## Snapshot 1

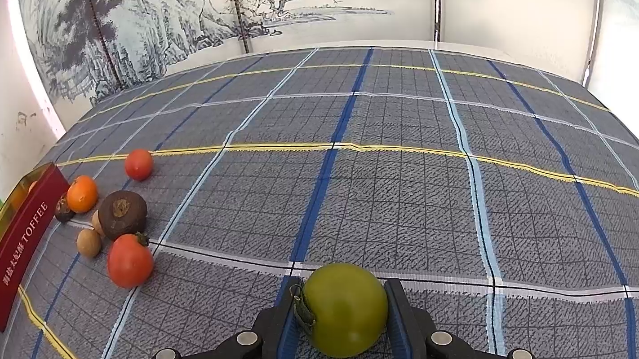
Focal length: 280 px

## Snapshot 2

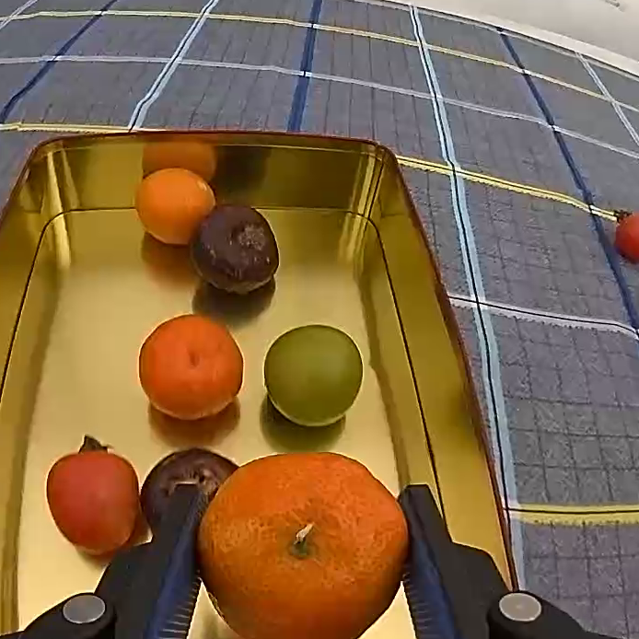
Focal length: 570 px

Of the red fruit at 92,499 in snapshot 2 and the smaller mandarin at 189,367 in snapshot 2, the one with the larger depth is the smaller mandarin.
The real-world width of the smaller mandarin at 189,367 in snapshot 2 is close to 1.5 inches.
